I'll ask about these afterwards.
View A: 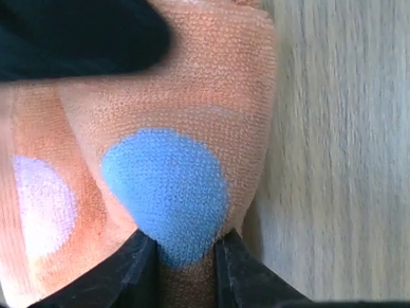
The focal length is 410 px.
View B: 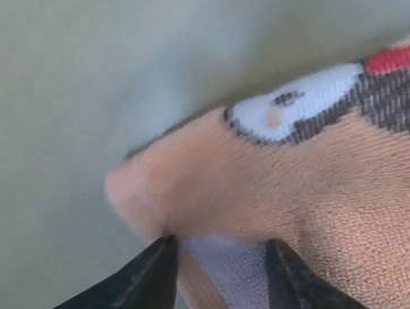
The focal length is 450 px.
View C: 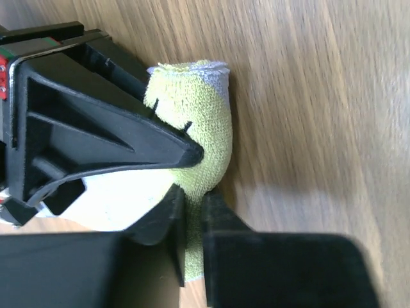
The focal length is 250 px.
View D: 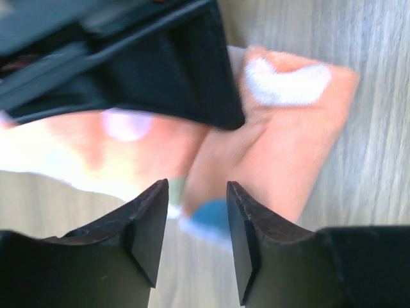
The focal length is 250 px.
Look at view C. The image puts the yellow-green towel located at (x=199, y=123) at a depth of 111 millimeters.
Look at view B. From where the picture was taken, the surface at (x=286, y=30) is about 133 millimeters away.
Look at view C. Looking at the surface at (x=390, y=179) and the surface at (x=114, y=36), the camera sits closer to the surface at (x=390, y=179).
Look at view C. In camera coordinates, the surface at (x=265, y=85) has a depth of 124 millimeters.
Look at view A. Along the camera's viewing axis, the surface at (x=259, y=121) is 126 millimeters out.
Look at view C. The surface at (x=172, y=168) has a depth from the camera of 120 millimeters.
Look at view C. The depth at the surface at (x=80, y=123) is 117 millimeters.
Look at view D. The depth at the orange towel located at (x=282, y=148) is 145 millimeters.
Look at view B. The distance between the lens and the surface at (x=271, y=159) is 142 millimeters.
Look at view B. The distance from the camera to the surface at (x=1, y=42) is 149 millimeters.
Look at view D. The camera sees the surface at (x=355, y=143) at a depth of 162 millimeters.
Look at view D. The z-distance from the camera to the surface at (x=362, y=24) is 149 millimeters.
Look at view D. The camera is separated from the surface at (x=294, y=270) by 43 millimeters.
